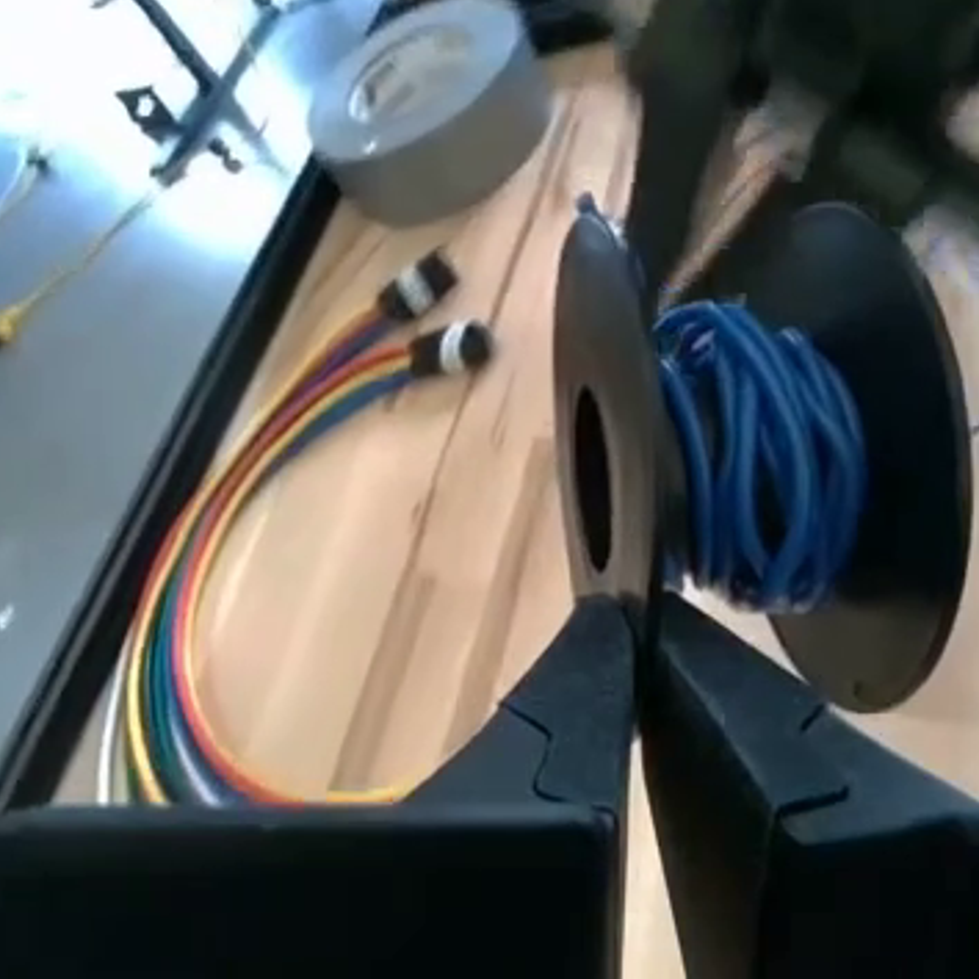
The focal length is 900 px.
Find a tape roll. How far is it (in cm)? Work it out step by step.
Location: (430, 106)
Edges: (327, 165), (535, 61)
Size in pixels = √((535 - 327)² + (165 - 61)²) = 233 px
Real size ≈ 12.7 cm
Distance from the camera = focal length · real size / size in pixels = 900 · 12.7 / 233 = 49.1 cm
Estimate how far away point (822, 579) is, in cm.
12.1
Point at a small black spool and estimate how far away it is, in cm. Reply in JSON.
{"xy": [853, 631], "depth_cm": 12.5}
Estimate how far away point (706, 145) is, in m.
0.189
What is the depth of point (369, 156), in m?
0.475
